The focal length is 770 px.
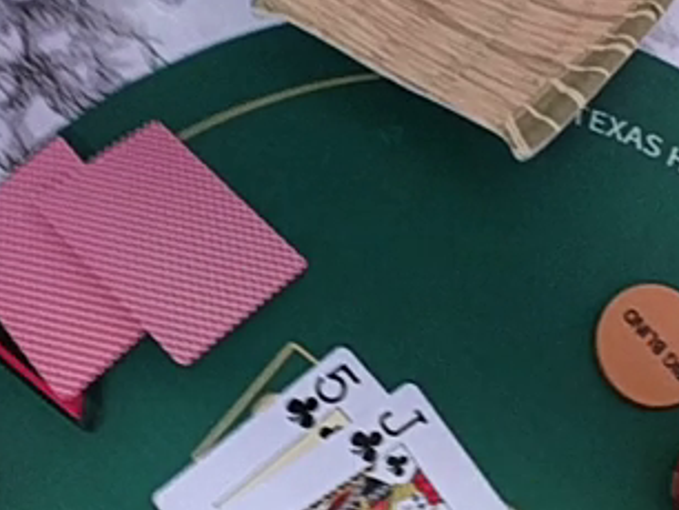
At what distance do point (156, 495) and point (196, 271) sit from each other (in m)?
0.081

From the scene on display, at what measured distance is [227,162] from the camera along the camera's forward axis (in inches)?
11.82

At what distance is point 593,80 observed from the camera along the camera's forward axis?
27.9cm

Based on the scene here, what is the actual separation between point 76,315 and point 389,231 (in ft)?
0.398

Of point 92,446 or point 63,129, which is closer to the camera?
point 92,446

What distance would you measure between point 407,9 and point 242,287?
13.2 centimetres

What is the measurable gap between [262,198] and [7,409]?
127 millimetres

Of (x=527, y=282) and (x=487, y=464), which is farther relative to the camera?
(x=527, y=282)

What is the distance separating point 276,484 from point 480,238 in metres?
0.121

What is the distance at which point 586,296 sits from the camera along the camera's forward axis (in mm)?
285

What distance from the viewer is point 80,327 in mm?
264

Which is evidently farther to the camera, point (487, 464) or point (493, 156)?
point (493, 156)

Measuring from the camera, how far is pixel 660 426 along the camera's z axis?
0.879 feet

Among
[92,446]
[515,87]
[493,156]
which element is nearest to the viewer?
[92,446]

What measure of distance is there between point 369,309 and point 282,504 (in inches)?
3.06

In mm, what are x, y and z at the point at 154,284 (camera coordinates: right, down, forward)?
(-66, 11, 267)

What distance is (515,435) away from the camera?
0.874 feet

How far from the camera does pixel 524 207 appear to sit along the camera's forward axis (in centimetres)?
29.8

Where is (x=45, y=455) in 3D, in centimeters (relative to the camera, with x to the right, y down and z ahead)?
(-10.7, 7.3, 25.7)

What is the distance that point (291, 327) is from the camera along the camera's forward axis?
278 mm

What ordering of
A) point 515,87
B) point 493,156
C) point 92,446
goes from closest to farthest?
point 92,446, point 515,87, point 493,156

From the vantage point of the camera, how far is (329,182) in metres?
0.299

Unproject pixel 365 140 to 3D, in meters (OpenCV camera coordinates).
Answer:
(0.010, -0.046, 0.306)
